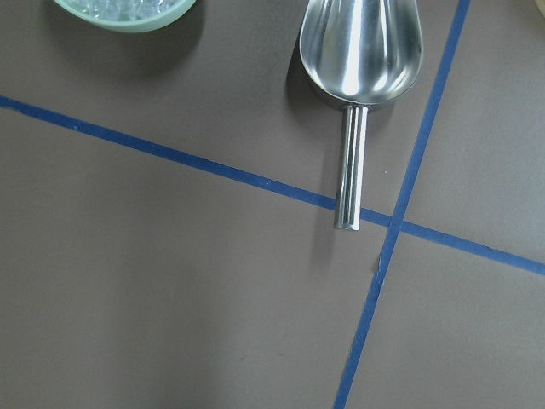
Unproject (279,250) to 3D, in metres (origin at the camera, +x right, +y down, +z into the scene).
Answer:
(0.005, 0.041, 0.341)

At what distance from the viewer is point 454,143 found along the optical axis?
34.8 cm

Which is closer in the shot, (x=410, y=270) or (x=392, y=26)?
(x=392, y=26)

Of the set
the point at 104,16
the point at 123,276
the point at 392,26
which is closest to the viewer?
the point at 104,16

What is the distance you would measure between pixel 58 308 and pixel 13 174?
11.9 centimetres

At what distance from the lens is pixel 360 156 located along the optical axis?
29.4 cm

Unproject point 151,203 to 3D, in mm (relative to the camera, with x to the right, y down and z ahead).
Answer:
(-104, 0, 336)

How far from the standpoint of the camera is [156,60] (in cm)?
33.5

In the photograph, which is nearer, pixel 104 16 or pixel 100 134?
pixel 104 16

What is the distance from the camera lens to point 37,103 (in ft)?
1.086

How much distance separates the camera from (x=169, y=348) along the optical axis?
337 mm

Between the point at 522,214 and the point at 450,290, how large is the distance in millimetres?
94

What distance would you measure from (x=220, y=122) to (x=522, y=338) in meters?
0.330

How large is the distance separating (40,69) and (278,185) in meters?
0.224

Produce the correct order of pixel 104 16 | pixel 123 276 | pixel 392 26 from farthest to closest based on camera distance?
pixel 123 276 → pixel 392 26 → pixel 104 16

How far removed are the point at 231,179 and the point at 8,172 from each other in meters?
0.187

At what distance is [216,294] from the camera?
33.9 centimetres

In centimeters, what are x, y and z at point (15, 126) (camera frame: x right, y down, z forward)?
(-21.7, -6.5, 33.0)

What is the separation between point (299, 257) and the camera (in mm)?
342

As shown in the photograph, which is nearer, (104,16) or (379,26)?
(104,16)

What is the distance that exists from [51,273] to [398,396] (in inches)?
12.50

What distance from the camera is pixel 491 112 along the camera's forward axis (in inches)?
13.76

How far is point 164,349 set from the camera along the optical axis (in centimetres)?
33.7
